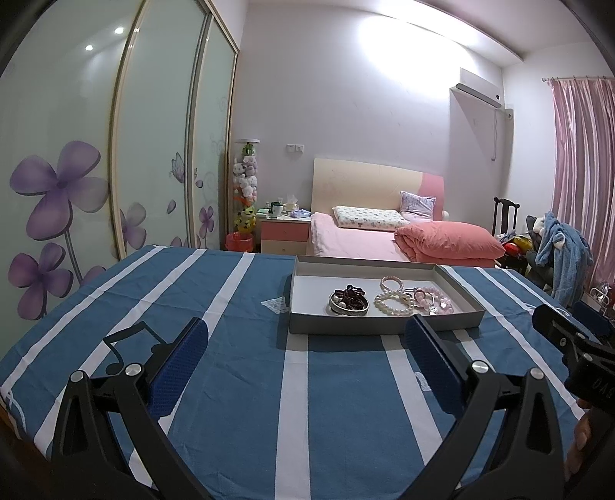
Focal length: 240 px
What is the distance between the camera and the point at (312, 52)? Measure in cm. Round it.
183 cm from the camera.
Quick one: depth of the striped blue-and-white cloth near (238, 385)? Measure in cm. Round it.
It's about 21 cm away.
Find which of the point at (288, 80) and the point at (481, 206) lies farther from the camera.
The point at (481, 206) is farther.
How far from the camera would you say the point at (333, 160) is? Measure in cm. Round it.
Somewhere near 219 cm.
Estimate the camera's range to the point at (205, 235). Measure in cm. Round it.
183 cm or so.
